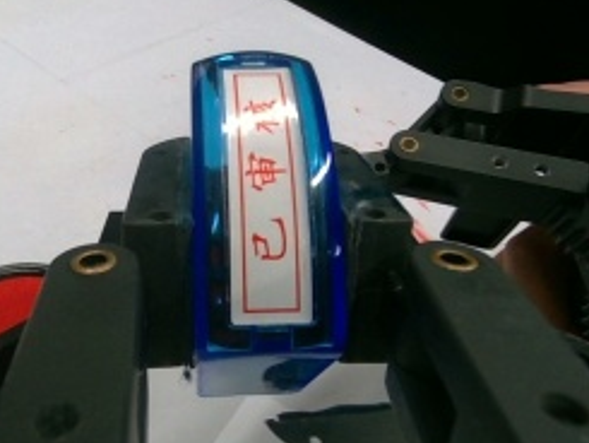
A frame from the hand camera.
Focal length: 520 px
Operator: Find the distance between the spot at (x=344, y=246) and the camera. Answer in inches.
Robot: approximately 3.5 inches
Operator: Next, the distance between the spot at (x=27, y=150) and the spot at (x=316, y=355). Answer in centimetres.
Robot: approximately 21.8 centimetres
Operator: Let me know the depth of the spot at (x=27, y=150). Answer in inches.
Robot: approximately 9.7 inches
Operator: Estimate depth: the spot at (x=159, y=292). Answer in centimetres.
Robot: approximately 8.4 centimetres
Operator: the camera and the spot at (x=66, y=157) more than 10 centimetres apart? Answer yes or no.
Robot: yes
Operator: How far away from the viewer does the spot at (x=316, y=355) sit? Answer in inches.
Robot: approximately 3.5 inches
